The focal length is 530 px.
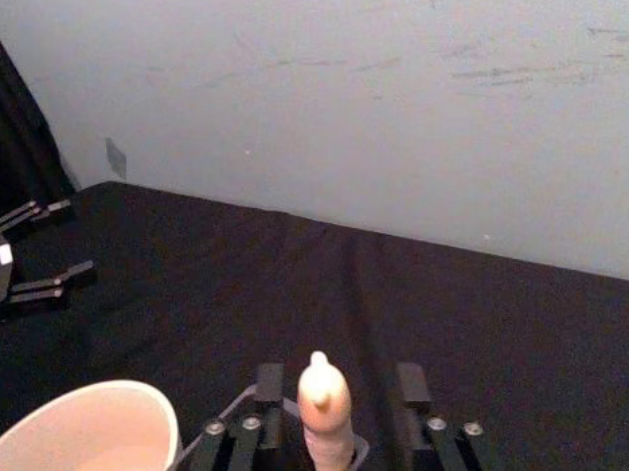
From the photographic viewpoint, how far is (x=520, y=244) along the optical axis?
44.4cm

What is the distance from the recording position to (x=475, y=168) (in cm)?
43.0

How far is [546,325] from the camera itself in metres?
0.37

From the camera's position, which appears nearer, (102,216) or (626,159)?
(626,159)

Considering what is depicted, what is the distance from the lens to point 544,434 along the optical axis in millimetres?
308

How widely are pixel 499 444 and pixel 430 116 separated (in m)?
0.25

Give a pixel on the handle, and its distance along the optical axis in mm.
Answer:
[321, 424], 151 mm

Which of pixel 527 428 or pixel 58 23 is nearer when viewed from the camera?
pixel 527 428

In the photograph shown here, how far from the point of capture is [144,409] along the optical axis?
1.065ft

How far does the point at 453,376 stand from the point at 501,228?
14.9 centimetres

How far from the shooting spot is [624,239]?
38.2 centimetres

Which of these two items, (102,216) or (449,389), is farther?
(102,216)

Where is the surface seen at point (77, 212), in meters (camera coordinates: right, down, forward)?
(-0.363, -0.035, 0.809)

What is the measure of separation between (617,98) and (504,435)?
0.22 meters

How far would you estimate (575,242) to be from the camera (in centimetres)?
40.9

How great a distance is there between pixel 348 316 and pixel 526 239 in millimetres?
160

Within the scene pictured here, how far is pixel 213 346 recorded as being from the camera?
451mm

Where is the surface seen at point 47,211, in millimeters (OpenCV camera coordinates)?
(-217, -20, 430)
